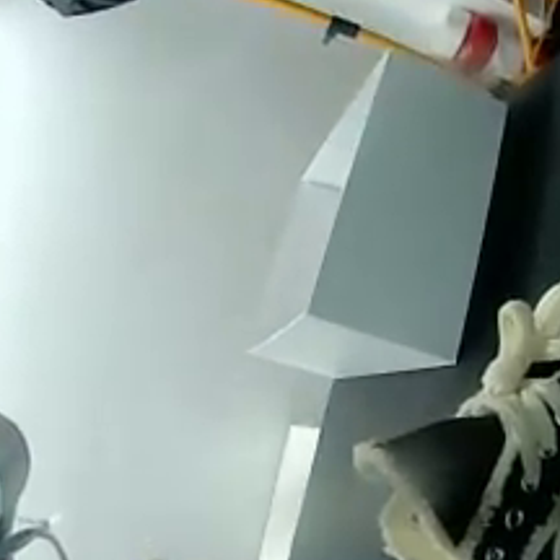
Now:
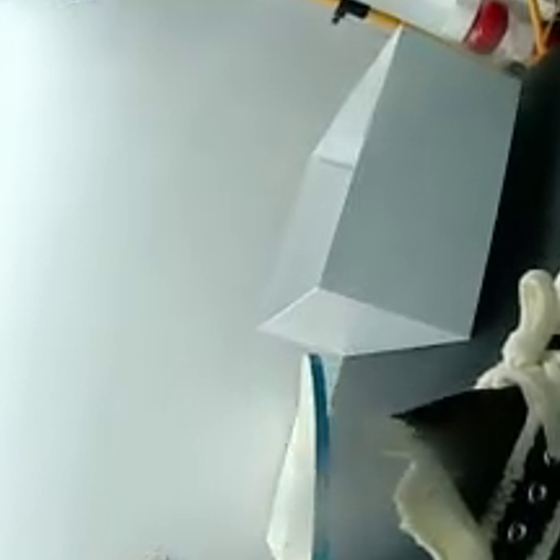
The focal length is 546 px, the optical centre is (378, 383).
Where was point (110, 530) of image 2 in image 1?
[102, 548]
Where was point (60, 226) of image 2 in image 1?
[53, 246]
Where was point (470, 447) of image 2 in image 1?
[449, 475]
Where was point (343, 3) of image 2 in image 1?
[333, 23]
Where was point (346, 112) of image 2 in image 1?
[335, 135]
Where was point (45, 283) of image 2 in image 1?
[38, 302]
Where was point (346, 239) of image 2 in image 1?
[332, 266]
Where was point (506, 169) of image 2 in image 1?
[492, 194]
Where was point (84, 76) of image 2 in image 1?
[77, 95]
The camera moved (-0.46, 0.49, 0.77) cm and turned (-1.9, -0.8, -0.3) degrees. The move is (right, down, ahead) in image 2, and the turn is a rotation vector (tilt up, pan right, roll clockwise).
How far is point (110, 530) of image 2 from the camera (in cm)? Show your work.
Match in image 1: (102, 548)
Lens distortion: too large to triangulate
Estimated depth ≈ 133.0 cm
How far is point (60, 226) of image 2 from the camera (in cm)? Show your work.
Match in image 1: (53, 246)
Lens distortion: too large to triangulate
Estimated depth ≈ 133.3 cm
